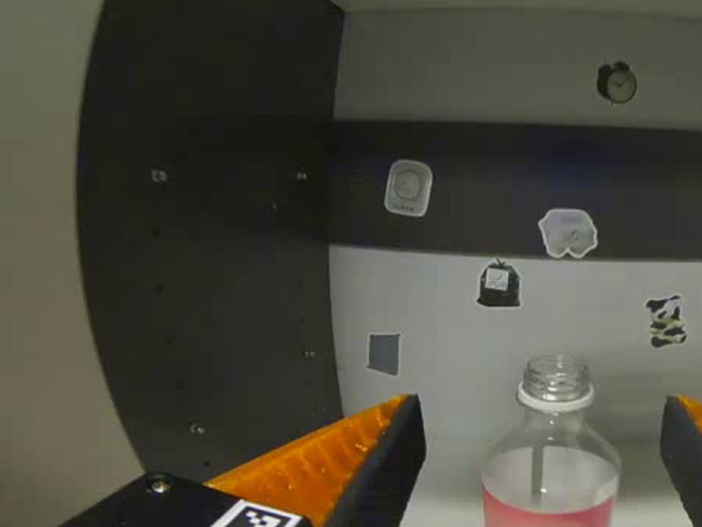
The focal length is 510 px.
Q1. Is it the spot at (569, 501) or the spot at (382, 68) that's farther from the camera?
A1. the spot at (382, 68)

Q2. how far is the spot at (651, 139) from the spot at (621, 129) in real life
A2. roughly 25 mm

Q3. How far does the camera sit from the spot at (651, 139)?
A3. roughly 311 mm

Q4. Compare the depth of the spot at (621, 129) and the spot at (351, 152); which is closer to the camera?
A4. the spot at (621, 129)

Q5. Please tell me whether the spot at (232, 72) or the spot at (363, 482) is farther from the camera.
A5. the spot at (232, 72)

